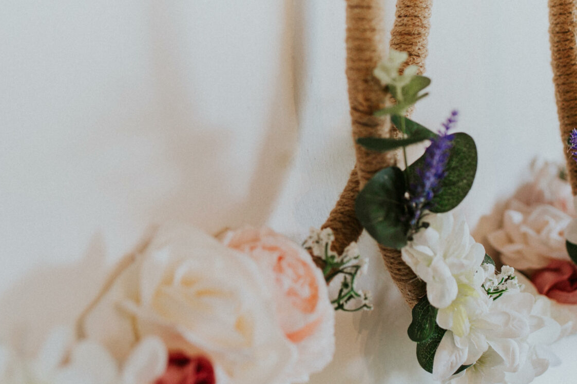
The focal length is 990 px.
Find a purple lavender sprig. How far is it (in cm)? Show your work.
Position in the image: (432, 170)
Endpoints: (409, 228), (454, 111)
Size in the image = √((454 − 409)² + (228 − 111)²) = 125 px
Real size ≈ 5.4 cm
Depth = focal length × real size / size in the image = 990 × 5.4 / 125 = 42.8 cm
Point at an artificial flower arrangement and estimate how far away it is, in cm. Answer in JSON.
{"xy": [449, 261], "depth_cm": 43.2}
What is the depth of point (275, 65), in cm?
45.3
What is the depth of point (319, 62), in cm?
47.0
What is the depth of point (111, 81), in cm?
40.1
